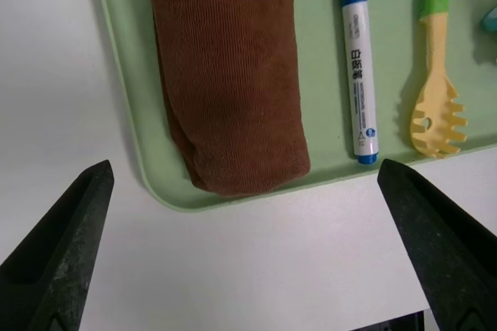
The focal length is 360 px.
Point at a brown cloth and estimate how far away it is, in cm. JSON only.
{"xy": [225, 26], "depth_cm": 17.6}
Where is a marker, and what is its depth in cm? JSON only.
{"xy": [354, 8], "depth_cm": 22.5}
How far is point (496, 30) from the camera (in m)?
0.247
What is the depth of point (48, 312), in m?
0.072
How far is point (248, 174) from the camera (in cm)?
20.3
